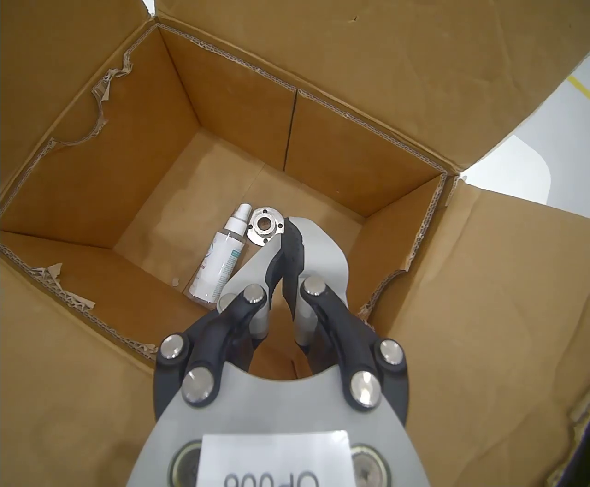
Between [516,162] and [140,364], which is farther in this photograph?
[516,162]

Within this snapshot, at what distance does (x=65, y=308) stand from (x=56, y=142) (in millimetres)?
137

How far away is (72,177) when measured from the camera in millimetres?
196

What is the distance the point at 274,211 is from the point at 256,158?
0.287ft

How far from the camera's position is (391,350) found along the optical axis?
0.068 meters

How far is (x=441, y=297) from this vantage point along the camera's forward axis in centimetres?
14.8

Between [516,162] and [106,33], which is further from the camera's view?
[516,162]

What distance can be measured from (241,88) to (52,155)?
6.82 inches

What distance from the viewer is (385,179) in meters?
0.222

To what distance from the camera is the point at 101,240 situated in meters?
0.268

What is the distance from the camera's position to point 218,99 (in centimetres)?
24.5

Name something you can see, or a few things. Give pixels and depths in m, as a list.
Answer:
- white spray bottle (219, 260): 0.270 m
- round metal flange (263, 224): 0.308 m

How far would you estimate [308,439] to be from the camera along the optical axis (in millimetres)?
48

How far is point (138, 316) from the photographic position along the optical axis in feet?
0.566

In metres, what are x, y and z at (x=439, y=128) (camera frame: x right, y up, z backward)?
(0.113, 0.081, -0.155)

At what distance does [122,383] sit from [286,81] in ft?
0.802

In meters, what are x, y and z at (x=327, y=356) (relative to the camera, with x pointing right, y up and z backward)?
(0.015, -0.041, -0.076)

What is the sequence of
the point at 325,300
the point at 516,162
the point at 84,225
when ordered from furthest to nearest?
the point at 516,162, the point at 84,225, the point at 325,300
